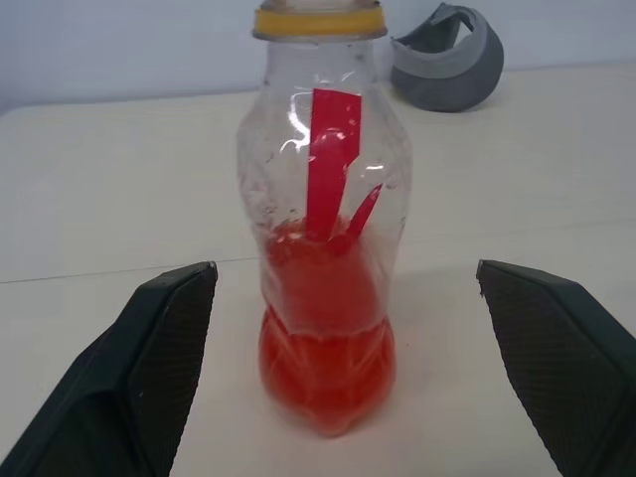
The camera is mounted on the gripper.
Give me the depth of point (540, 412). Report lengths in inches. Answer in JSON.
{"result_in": 3.0}

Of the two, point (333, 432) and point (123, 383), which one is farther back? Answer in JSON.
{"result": "point (333, 432)"}

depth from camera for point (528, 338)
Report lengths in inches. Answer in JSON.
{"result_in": 3.1}

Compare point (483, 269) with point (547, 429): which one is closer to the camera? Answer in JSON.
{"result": "point (547, 429)"}

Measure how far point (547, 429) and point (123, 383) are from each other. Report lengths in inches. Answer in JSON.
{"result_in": 3.0}

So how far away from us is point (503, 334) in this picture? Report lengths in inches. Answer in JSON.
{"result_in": 3.5}

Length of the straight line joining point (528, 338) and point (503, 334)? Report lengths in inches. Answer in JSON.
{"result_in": 0.5}

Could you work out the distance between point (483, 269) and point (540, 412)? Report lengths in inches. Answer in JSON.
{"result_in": 1.5}

